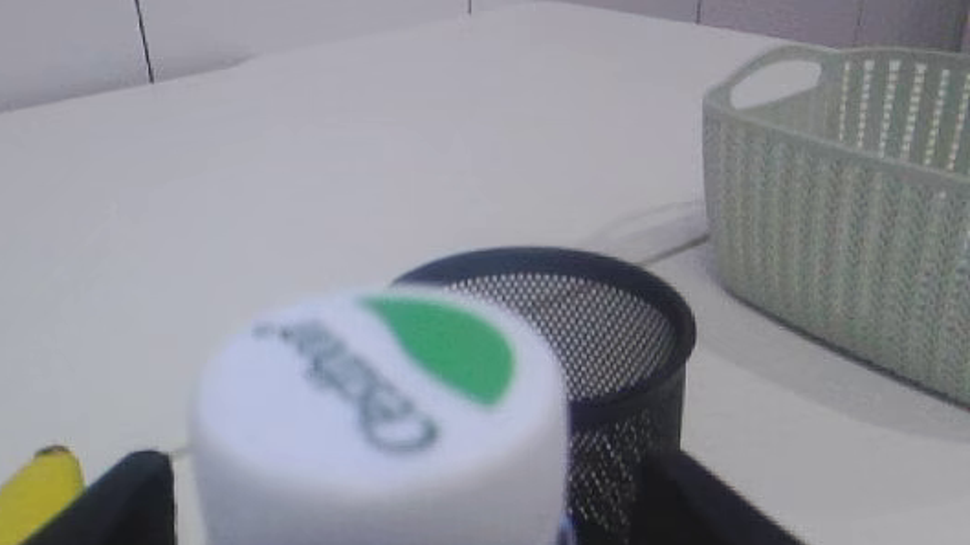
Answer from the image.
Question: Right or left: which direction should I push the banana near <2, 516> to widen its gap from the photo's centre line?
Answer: Left.

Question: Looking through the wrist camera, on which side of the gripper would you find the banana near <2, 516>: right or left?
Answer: Left.

